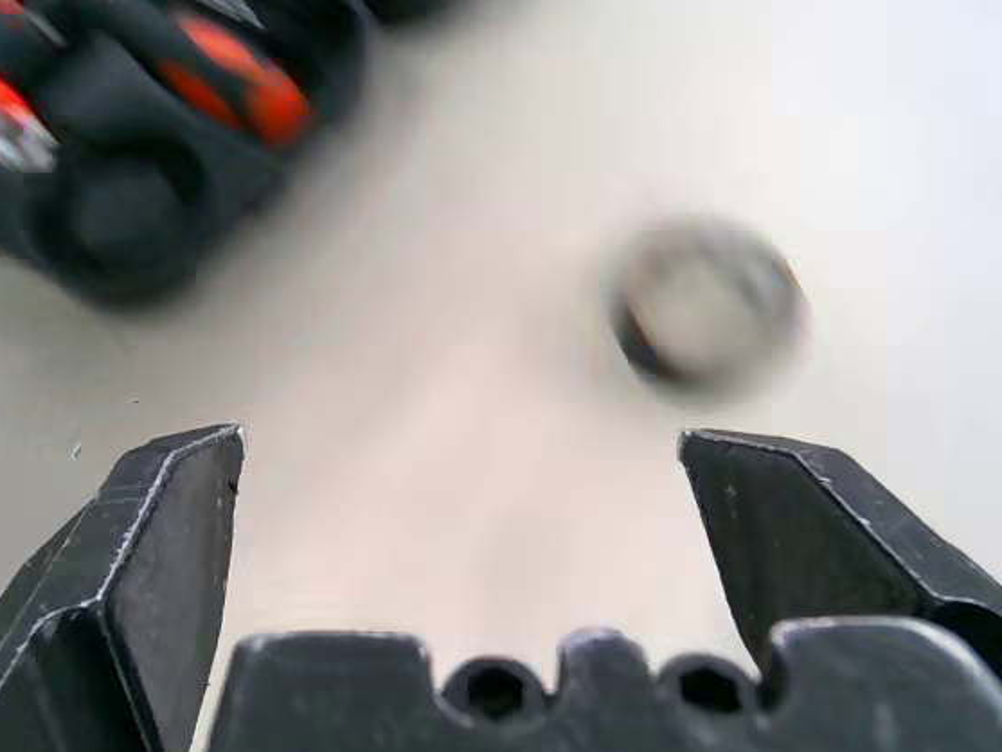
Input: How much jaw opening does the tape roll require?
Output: 6 cm
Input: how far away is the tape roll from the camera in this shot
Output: 22 cm
